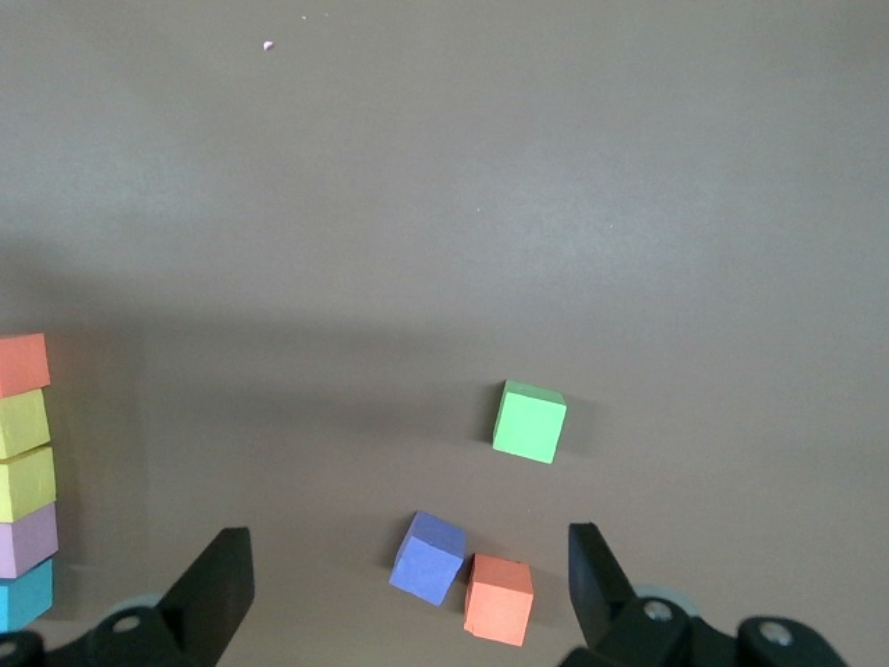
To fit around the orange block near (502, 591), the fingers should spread 6.7cm.
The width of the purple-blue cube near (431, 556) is 6.0cm.
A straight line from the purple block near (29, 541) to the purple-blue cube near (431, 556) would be 44.3cm long.
